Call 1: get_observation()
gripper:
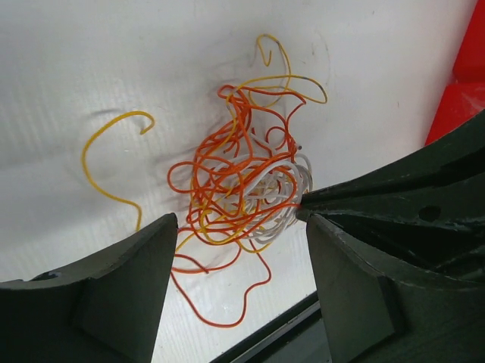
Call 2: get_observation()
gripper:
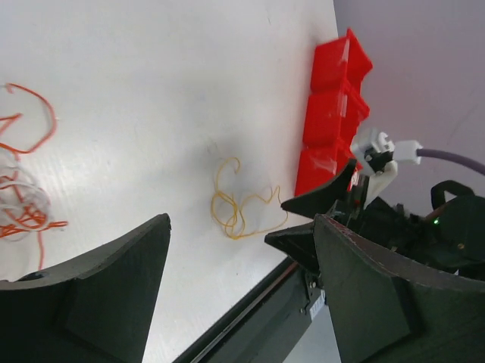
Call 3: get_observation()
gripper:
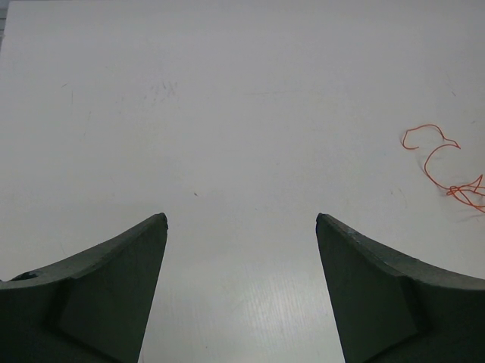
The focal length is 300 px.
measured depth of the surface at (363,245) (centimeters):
10
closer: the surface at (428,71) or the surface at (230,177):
surface at (230,177)
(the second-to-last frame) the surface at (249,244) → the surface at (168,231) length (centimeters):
33
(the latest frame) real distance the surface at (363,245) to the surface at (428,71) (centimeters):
64
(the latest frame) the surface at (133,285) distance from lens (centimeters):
10
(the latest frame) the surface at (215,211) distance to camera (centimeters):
42
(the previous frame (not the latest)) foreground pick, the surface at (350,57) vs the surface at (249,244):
surface at (249,244)
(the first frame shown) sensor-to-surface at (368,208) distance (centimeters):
16
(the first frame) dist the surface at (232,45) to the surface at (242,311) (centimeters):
21
